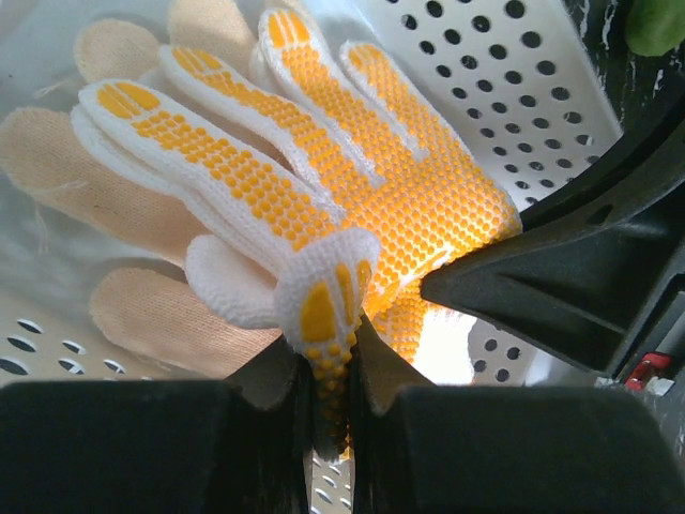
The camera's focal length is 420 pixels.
### What's the depth of the spot at pixel (x=363, y=140) in this frame?
a: 9 centimeters
b: 16 centimeters
b

### What's the depth to the spot at pixel (x=36, y=151)?
a: 132 centimeters
b: 29 centimeters
c: 14 centimeters
d: 62 centimeters
c

### the depth at the spot at pixel (x=606, y=305)?
a: 29 centimeters
b: 56 centimeters
c: 108 centimeters
d: 15 centimeters
d

